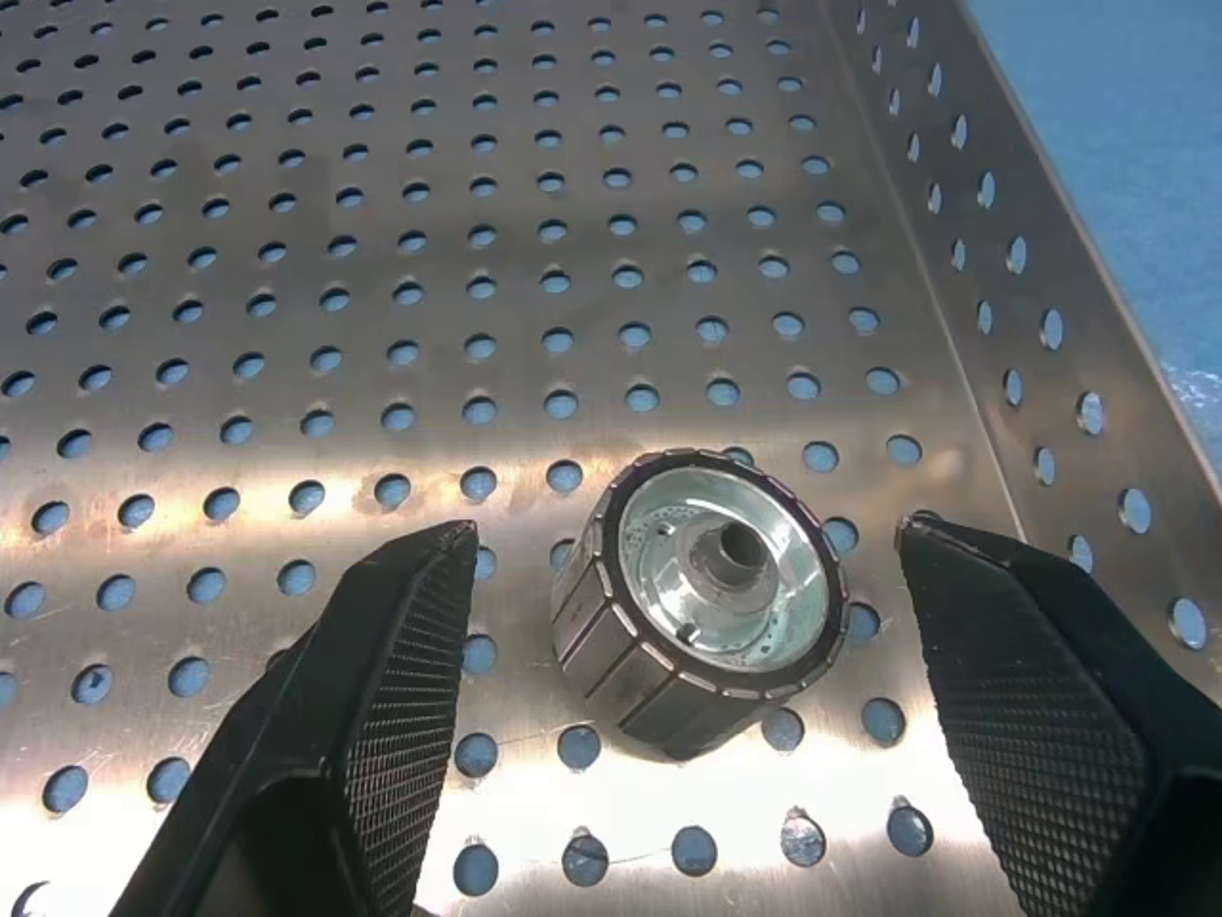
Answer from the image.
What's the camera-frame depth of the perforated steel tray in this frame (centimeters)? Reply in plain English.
Estimated at 17.7 cm.
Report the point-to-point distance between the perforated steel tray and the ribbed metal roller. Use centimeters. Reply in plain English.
They're about 10.6 cm apart.
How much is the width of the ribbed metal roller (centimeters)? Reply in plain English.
3.5 cm, roughly.
